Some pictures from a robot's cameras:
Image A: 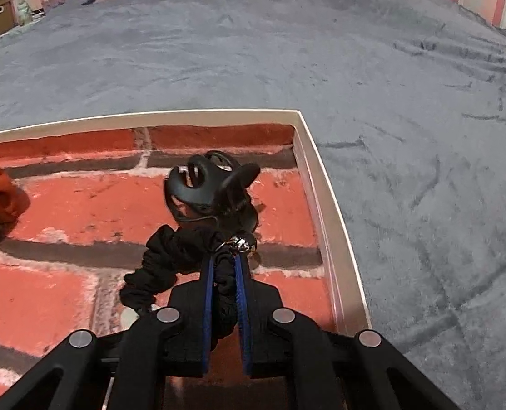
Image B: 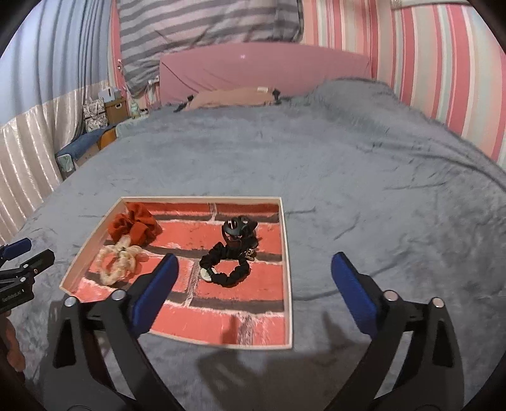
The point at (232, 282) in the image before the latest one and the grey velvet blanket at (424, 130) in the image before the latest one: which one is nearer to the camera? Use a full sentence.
Measured from the camera, the closer of the point at (232, 282) in the image before the latest one and the grey velvet blanket at (424, 130) in the image before the latest one is the point at (232, 282) in the image before the latest one.
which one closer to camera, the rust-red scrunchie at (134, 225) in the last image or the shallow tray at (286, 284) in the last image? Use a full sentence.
Comparing the rust-red scrunchie at (134, 225) in the last image and the shallow tray at (286, 284) in the last image, the smaller distance from the camera belongs to the shallow tray.
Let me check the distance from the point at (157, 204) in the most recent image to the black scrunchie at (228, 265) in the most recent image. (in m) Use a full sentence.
The distance of the point at (157, 204) in the most recent image from the black scrunchie at (228, 265) in the most recent image is about 0.197 m.
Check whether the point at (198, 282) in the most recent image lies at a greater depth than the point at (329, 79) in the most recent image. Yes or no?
No
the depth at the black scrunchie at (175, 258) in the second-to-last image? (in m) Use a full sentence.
The image puts the black scrunchie at (175, 258) in the second-to-last image at a depth of 0.117 m.
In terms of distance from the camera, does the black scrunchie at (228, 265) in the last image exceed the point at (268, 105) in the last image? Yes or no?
No
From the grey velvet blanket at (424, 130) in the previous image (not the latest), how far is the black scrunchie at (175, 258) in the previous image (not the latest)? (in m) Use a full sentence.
The distance of the grey velvet blanket at (424, 130) in the previous image (not the latest) from the black scrunchie at (175, 258) in the previous image (not the latest) is about 0.284 m.
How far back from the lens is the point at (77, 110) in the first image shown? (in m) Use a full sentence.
The point at (77, 110) in the first image shown has a depth from the camera of 0.250 m.
